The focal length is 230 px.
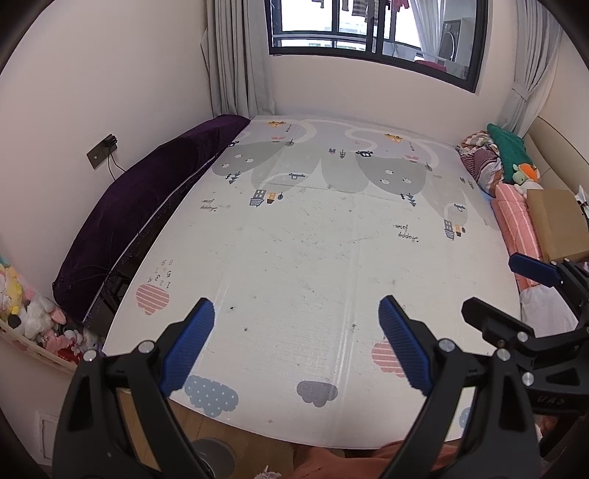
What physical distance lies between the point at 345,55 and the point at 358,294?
147.7 centimetres

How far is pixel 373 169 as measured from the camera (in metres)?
1.03

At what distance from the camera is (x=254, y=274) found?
69.0 centimetres

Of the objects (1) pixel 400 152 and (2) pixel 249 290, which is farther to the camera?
(1) pixel 400 152

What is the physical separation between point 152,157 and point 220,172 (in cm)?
37.0

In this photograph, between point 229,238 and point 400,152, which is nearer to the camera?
point 229,238

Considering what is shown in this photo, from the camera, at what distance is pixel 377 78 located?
1151 millimetres

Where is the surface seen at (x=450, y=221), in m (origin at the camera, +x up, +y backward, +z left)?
(0.074, -0.804, -0.666)

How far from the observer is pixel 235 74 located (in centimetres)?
118.2

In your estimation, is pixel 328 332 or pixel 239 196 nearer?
pixel 328 332

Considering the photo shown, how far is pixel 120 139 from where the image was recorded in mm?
771

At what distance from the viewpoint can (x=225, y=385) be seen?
1.569ft

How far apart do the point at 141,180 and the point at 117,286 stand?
1.520ft

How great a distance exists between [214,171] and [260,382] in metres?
0.96

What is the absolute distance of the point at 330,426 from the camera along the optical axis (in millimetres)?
408

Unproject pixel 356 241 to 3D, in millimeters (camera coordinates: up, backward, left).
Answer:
(-8, -757, -210)

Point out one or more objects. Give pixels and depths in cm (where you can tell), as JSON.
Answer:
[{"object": "long purple bolster", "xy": [147, 206], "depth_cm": 79.6}, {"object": "play mat", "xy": [313, 251], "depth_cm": 74.0}, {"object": "cardboard box", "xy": [556, 221]}]

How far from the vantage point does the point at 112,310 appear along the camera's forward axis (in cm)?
83.7
